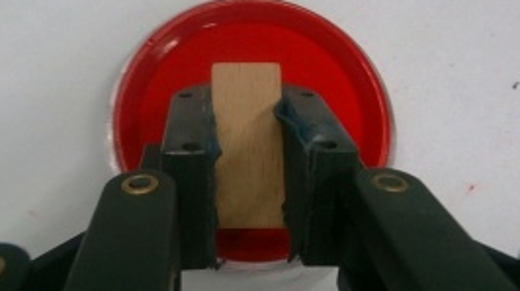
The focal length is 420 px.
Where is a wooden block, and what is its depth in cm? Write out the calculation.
Location: (245, 83)
Opposite edges: (245, 62), (249, 226)
Size in the image = sqrt((249 - 245)^2 + (226 - 62)^2) = 164 px
Real size ≈ 3.9 cm
Distance = focal length * real size / size in the image = 420 * 3.9 / 164 = 10.0 cm
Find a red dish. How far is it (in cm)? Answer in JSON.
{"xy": [243, 28], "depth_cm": 12.5}
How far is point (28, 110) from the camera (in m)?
0.129
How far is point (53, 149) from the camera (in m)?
0.126
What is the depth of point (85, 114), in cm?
12.9
